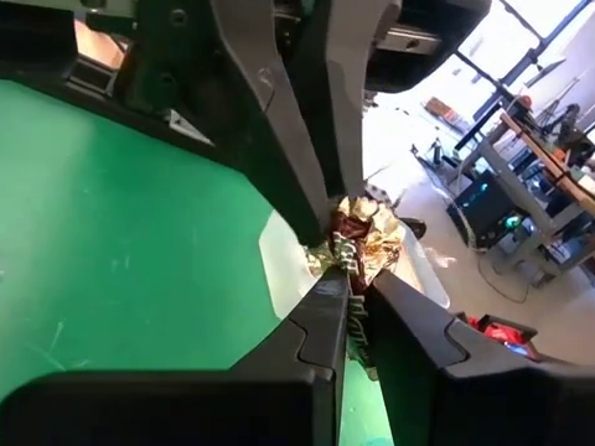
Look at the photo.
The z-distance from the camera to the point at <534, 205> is 281.9 centimeters.
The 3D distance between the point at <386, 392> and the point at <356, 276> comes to 2.7 centimeters.
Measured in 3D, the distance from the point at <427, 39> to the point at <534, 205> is 314.2 centimeters.
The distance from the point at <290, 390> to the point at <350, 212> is 8.0 centimeters.
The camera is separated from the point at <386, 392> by 8.7 centimeters.
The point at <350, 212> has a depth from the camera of 11.1 centimeters.
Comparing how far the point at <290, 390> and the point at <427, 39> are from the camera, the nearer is the point at <290, 390>.
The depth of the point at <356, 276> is 10.0 centimeters.
